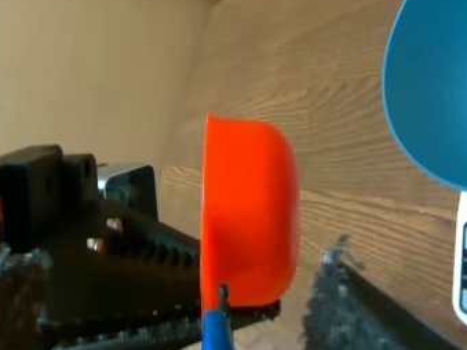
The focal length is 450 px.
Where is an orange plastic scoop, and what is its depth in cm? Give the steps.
Position in the image: (251, 183)
Endpoints: (249, 121), (249, 305)
Span in the image = 305 - 121 = 184 px
Actual span ~ 5.2 cm
Distance from the camera = focal length * actual span / span in the image = 450 * 5.2 / 184 = 12.7 cm
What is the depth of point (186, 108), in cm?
95.1
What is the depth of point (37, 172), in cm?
16.0
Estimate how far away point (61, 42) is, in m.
0.930
